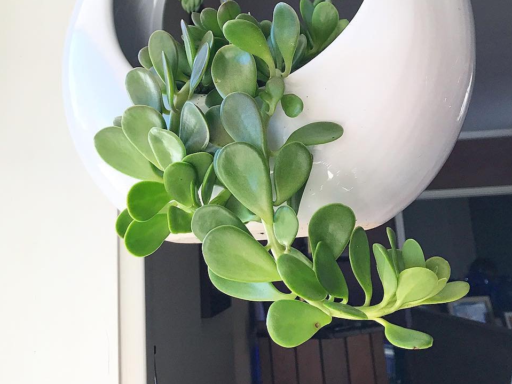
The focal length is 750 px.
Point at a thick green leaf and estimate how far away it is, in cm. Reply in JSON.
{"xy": [249, 289], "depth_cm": 33.7}
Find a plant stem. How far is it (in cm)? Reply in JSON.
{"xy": [273, 240], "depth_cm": 32.6}
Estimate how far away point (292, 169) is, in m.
0.33
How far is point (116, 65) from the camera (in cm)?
41.9
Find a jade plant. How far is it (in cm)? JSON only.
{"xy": [250, 177], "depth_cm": 31.8}
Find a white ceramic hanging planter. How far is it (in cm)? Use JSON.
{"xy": [343, 82], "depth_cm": 36.3}
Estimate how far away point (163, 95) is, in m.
0.38
